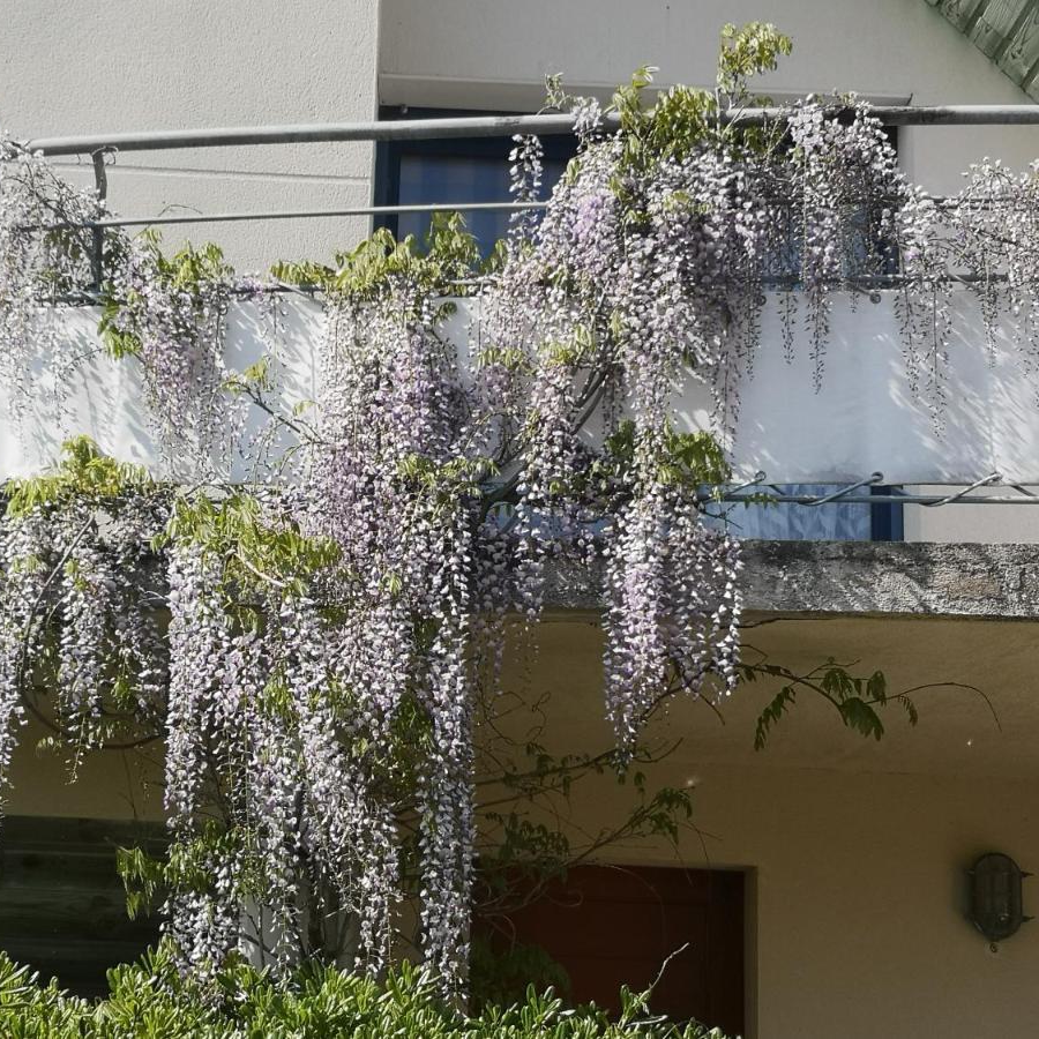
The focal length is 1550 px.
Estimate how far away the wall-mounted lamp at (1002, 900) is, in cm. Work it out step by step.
Opposite edges: (993, 851), (993, 949)
Actual size: about 39.7 cm
Size in pixels = 949 - 851 = 98 px
Distance from the camera = focal length * actual size / size in pixels = 1550 * 39.7 / 98 = 627.9 cm
